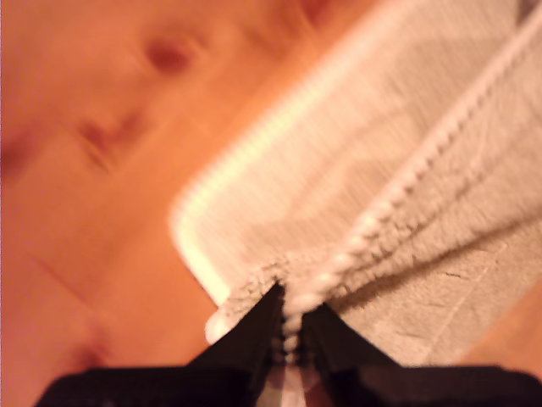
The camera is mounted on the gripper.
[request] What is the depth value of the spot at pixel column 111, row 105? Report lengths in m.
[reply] Depth: 0.252 m.
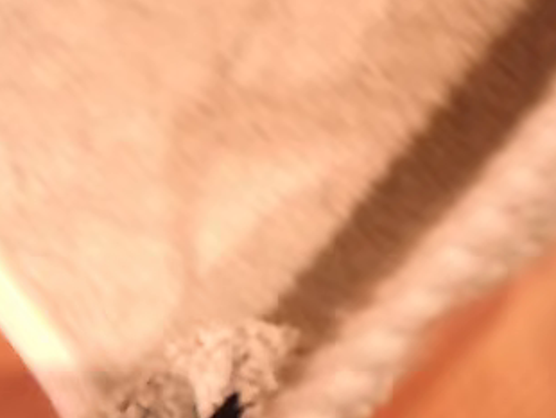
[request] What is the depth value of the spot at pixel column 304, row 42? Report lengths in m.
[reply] Depth: 0.193 m.
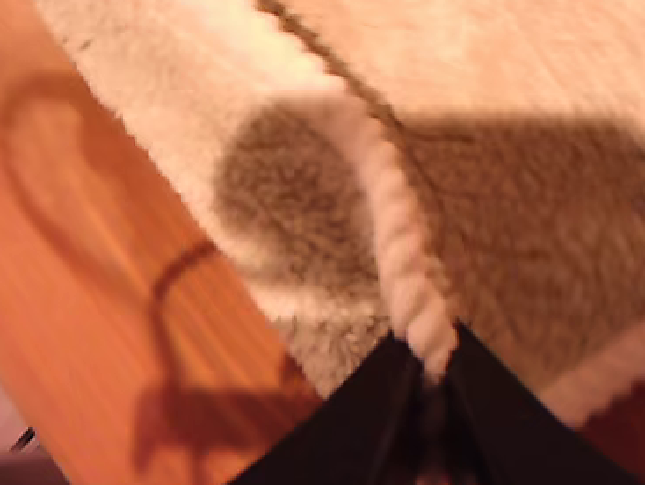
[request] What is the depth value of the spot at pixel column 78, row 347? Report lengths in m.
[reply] Depth: 0.243 m.
